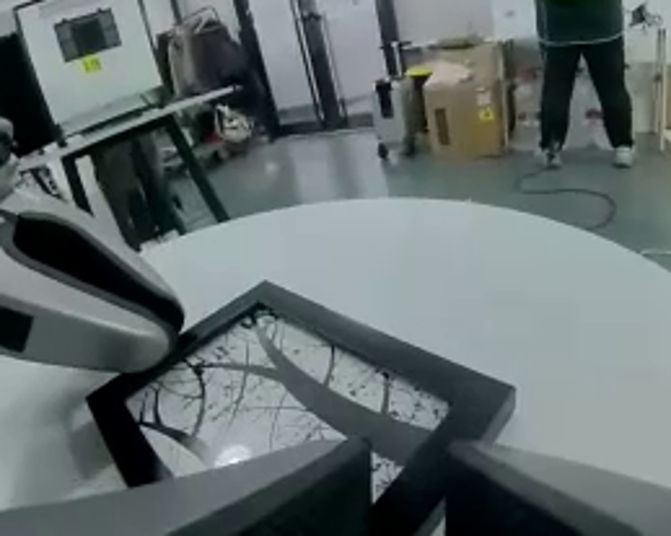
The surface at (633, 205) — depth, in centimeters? Maybe 138.3 centimeters.
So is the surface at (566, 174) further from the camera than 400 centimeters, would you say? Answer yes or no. no
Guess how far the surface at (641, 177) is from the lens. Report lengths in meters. The surface at (641, 177) sits about 1.576 meters away.
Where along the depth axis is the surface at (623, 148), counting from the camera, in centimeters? Maybe 168.7 centimeters.
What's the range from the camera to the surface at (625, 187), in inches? I'd say 60.5 inches.
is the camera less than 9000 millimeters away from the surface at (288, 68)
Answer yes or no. yes
